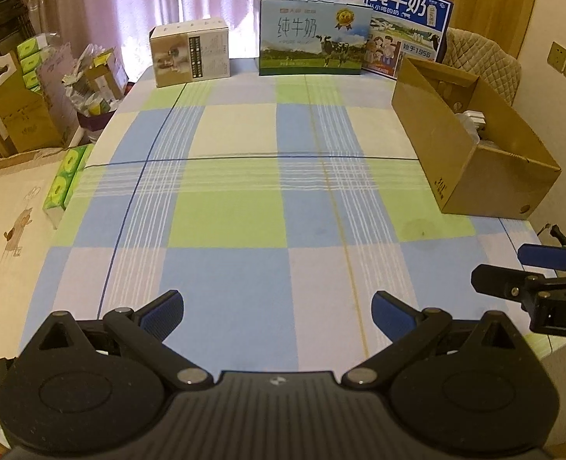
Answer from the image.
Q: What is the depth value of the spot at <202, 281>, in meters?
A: 0.309 meters
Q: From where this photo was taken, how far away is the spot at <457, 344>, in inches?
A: 3.1 inches
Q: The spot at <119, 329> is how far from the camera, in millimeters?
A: 76 millimeters
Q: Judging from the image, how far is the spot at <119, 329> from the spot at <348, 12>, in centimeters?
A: 72.6 centimeters
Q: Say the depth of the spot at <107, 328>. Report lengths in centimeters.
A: 7.7 centimeters
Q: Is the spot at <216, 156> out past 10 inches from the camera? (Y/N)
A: Y
